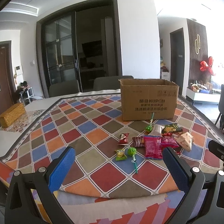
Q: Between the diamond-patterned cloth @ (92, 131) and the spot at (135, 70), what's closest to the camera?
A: the diamond-patterned cloth @ (92, 131)
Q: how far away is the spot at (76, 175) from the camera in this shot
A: 230 millimetres
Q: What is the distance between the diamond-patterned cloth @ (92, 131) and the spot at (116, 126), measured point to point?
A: 96 millimetres
